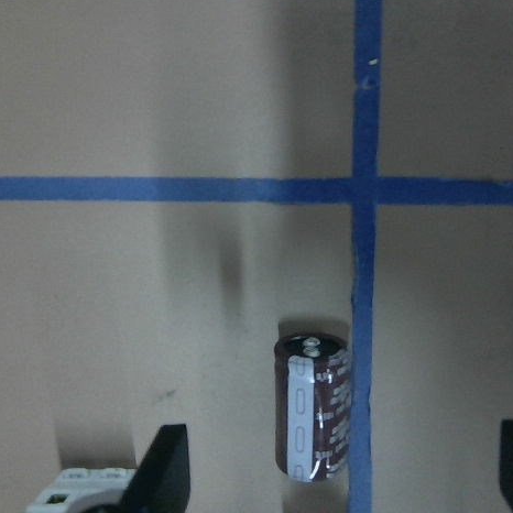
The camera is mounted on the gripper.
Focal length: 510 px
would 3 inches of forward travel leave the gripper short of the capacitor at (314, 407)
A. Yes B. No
B

